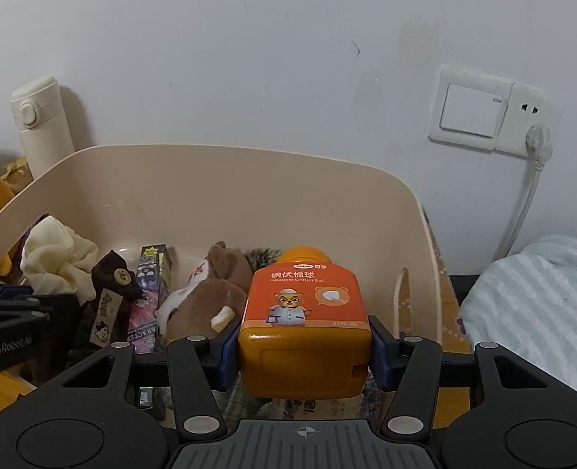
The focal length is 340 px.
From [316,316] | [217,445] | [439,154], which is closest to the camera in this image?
[217,445]

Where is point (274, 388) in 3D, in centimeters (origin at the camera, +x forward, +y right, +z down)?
(11.7, -0.6, 5.6)

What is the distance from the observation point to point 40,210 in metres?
0.241

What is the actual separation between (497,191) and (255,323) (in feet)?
1.328

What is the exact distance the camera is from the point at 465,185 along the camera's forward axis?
39.2 centimetres

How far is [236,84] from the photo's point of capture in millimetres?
338

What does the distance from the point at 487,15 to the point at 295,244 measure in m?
0.307

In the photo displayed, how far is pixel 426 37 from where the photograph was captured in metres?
0.286

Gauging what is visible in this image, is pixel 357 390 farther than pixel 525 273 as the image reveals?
No

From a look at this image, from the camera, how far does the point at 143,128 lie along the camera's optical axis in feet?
1.220

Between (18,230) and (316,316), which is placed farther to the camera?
(18,230)

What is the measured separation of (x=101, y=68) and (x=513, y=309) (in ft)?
1.670

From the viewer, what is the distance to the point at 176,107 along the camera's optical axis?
0.355 meters

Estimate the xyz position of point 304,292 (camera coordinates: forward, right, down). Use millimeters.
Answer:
(130, 6, 22)

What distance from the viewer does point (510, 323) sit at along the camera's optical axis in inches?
10.56

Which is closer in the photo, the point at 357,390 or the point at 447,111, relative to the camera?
the point at 357,390

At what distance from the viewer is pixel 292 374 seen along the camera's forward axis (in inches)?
4.51

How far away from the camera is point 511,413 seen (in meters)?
0.052

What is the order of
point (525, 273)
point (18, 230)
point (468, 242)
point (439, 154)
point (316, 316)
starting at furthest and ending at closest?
point (468, 242) > point (439, 154) > point (525, 273) > point (18, 230) > point (316, 316)

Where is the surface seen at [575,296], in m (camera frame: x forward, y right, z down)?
(0.261, 0.295, 0.062)

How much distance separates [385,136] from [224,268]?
9.26 inches

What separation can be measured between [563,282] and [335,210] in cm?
26.6

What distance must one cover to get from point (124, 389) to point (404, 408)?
61 mm
